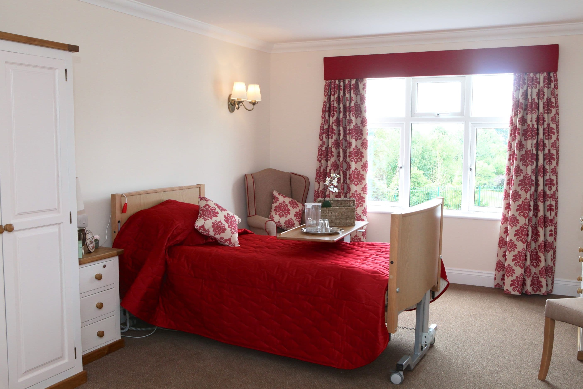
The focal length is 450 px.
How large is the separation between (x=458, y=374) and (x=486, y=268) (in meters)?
2.03

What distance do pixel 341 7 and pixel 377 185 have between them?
6.75 feet

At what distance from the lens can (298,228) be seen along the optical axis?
330cm

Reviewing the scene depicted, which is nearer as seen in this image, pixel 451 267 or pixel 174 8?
pixel 174 8

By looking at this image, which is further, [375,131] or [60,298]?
[375,131]

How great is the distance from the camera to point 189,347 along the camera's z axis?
3.01m

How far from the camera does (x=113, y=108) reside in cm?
323

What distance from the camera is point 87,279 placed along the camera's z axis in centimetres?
274

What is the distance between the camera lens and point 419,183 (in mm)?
4785

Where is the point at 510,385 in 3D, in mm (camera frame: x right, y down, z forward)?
(1234, 1074, 2555)

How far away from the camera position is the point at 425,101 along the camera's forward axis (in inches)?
185

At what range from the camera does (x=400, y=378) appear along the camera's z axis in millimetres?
2537

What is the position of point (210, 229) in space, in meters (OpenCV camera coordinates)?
(-0.58, 0.25, 3.24)

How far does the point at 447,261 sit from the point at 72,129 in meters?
3.67

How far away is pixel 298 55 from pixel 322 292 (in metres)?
3.17

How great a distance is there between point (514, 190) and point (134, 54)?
11.4 ft

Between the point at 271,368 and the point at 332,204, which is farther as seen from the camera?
the point at 332,204

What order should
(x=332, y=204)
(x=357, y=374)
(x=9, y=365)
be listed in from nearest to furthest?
(x=9, y=365)
(x=357, y=374)
(x=332, y=204)

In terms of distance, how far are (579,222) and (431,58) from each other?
2.04 m

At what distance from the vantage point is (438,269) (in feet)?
9.91

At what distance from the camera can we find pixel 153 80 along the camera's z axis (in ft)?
11.8

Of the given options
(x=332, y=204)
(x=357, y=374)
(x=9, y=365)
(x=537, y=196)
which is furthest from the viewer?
(x=537, y=196)

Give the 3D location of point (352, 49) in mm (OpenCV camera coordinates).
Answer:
(641, -1516, 4754)
